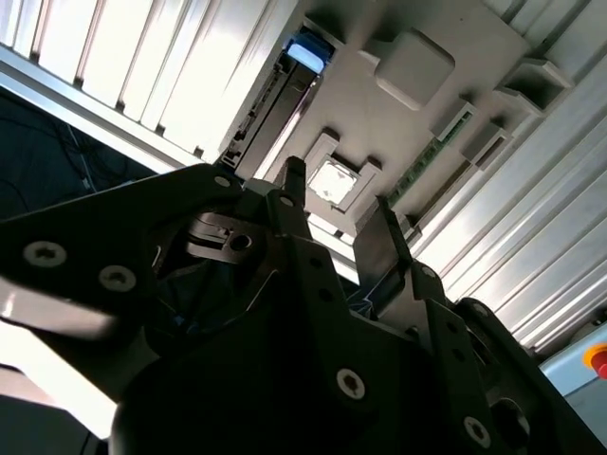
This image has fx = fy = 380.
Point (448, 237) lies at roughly 38.1 cm from the camera.
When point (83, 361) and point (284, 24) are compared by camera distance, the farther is point (284, 24).
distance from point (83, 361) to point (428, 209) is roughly 33.3 cm
